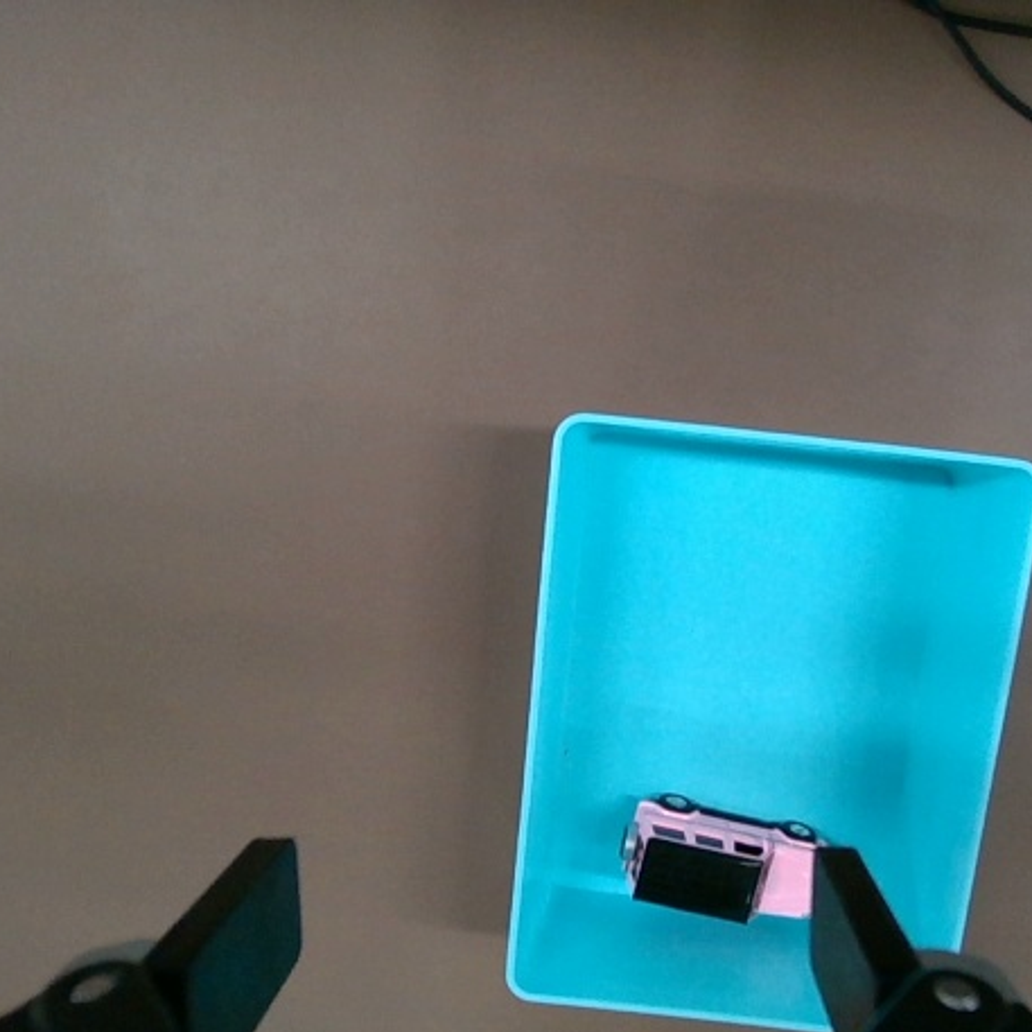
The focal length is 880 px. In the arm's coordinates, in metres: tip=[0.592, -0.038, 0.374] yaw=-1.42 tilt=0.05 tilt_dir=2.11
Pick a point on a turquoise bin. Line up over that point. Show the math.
Turquoise bin: at (782, 615)
Where the gripper would land: (623, 560)
Gap right in the image ≈ 0.098 m
Gap up in the image ≈ -0.035 m
Image right, in the arm's axes = (cos(yaw), sin(yaw)) = (cos(-1.42), sin(-1.42)) = (0.150, -0.989)
Image up, in the arm's axes = (-sin(yaw), cos(yaw)) = (0.989, 0.150)
Move = gap right × image right + gap up × image up = 0.098 × (0.150, -0.989) + (-0.035) × (0.989, 0.150) = (-0.020, -0.102) m
Goal = tip + move = (0.592, -0.038) + (-0.020, -0.102) = (0.572, -0.140) m
Distance to move = √((-0.020)² + (-0.102)²) = 0.104 m
Lined up before the move (within 0.02 m)? 0.104 ≥ 0.02, so no
